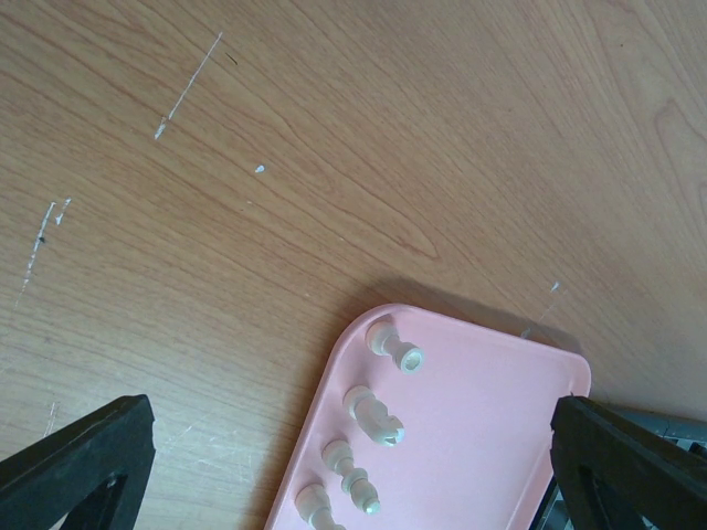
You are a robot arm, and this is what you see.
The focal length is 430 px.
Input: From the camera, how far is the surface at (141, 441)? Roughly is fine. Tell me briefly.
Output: 9 cm from the camera.
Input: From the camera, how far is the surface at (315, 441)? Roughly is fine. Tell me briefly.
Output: 23 cm from the camera.
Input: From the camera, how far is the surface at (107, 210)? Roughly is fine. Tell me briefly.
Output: 16 cm from the camera.
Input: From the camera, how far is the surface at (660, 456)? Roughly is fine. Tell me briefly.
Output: 6 cm from the camera.
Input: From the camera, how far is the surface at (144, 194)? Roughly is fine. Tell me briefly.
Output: 16 cm from the camera.
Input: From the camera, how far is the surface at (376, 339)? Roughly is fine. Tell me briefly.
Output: 22 cm from the camera.
